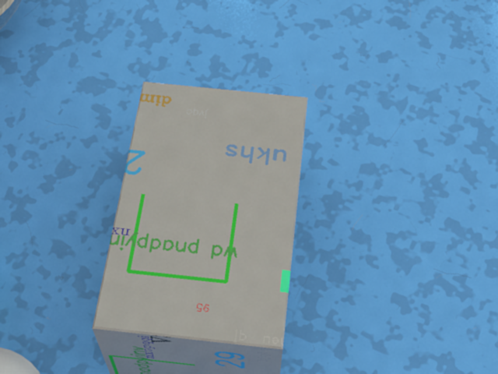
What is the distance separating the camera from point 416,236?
483 mm

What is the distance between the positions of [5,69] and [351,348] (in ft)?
0.83

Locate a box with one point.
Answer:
(203, 234)

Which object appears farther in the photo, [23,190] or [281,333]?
[23,190]

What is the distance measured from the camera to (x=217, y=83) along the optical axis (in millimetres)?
530

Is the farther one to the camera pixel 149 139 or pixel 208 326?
pixel 149 139

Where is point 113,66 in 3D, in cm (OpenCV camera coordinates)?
(-7.8, -6.9, 53.5)

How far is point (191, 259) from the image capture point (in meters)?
0.41

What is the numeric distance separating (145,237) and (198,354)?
0.185 feet

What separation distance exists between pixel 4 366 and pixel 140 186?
0.322 feet

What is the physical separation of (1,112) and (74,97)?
1.62 inches

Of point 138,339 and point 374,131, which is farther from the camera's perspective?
point 374,131

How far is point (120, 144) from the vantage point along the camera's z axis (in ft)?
1.67

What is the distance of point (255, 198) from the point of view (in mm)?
421

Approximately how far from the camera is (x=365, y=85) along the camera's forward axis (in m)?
0.53

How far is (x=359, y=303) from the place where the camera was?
46.4cm

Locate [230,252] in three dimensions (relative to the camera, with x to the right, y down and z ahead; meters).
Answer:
(-0.008, 0.029, 0.408)

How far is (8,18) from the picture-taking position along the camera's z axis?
504 mm
